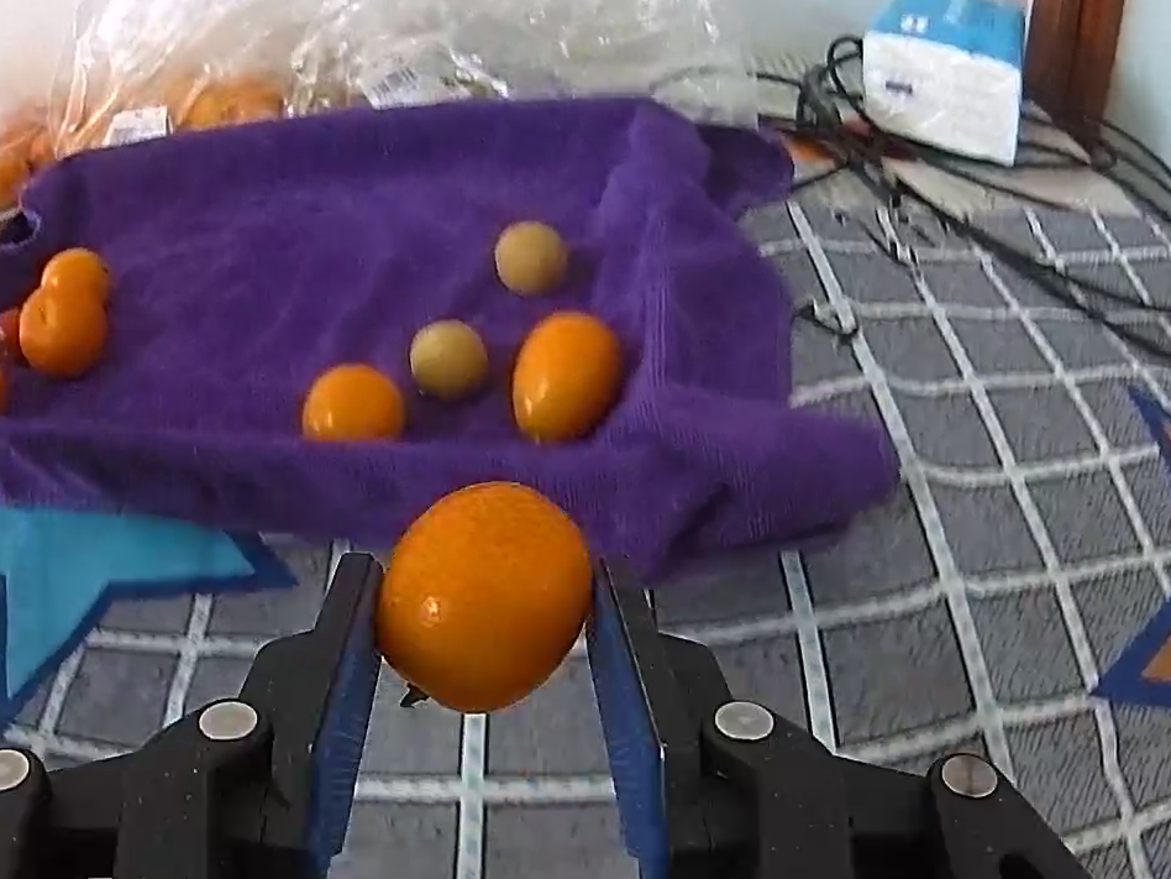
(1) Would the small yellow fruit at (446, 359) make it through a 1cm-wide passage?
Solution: No
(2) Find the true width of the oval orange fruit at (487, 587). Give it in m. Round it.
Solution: About 0.03m
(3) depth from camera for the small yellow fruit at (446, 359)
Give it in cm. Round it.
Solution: About 24cm
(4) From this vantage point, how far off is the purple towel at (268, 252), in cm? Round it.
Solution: About 33cm
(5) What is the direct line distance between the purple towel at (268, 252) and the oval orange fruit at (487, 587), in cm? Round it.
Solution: About 26cm
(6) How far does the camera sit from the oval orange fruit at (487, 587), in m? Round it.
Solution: About 0.10m
